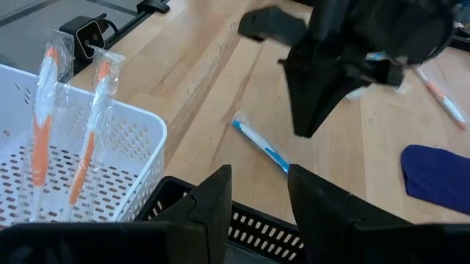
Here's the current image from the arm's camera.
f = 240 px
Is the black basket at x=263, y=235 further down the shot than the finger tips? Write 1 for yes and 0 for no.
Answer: 1.
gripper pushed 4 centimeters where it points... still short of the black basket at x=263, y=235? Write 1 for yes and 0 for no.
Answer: 1
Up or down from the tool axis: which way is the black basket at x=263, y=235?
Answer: Down.
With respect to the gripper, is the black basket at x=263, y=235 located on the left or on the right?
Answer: Right.
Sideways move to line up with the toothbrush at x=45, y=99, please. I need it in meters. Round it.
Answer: 0.17 meters left.
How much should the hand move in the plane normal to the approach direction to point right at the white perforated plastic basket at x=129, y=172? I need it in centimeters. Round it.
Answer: 13 centimeters left / 7 centimeters down.
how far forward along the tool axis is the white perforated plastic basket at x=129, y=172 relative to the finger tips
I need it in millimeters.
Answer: 127 millimeters.
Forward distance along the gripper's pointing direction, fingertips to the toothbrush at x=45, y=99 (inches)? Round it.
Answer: 4 inches.
